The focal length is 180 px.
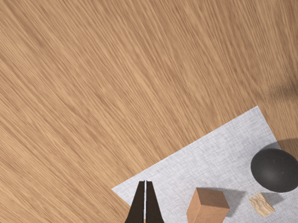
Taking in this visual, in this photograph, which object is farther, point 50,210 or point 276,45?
point 50,210

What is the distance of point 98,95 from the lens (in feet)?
0.750

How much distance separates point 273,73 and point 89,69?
0.734ft

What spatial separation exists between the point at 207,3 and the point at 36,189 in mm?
373

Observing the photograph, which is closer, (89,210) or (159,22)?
(159,22)

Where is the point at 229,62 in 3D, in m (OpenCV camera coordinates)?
(0.095, -0.058, 0.209)

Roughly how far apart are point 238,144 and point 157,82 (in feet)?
0.496

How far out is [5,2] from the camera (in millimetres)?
187

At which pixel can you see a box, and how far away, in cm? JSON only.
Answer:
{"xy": [207, 206], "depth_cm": 26.4}

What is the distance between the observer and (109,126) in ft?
0.814

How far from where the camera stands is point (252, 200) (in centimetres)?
29.5

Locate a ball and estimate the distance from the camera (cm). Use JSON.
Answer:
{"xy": [275, 170], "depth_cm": 21.5}

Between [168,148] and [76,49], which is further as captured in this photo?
[168,148]

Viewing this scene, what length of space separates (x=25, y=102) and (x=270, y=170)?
12.87 inches

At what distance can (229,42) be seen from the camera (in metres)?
0.200

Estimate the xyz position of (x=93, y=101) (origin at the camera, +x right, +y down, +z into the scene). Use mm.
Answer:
(-73, -14, 232)

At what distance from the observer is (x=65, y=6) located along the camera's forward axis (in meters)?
0.188

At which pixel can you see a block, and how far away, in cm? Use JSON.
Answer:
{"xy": [261, 204], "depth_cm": 28.0}

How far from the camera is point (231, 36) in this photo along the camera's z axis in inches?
7.78

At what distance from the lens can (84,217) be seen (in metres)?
0.329
